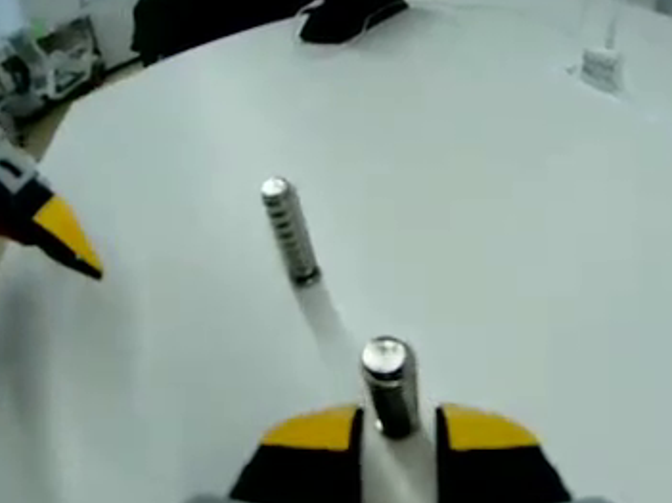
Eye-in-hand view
Input: Note to self: check how much farther the surface at (441,240) is from the camera than the surface at (533,278).
[A] 5.8 centimetres
[B] 2.9 centimetres
[C] 1.4 centimetres
Output: B
Input: What is the Euclidean distance between the surface at (175,350) and the surface at (355,138)?
[A] 19.5 centimetres
[B] 33.1 centimetres
[C] 56.3 centimetres
Output: A
Input: distance camera the surface at (175,350)
[A] 9.1 centimetres
[B] 18.4 centimetres
[C] 75.7 centimetres
[D] 37.4 centimetres
Output: B
